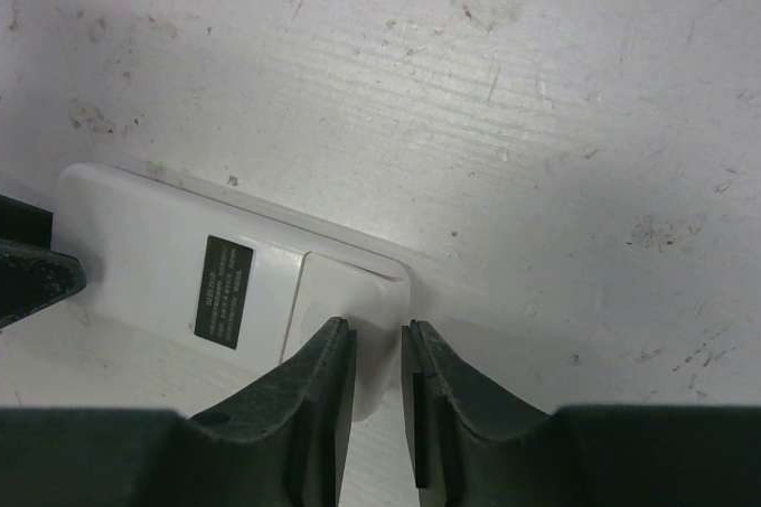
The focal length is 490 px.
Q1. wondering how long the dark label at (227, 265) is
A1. Around 37 mm.

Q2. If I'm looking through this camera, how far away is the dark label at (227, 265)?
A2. Around 164 mm.

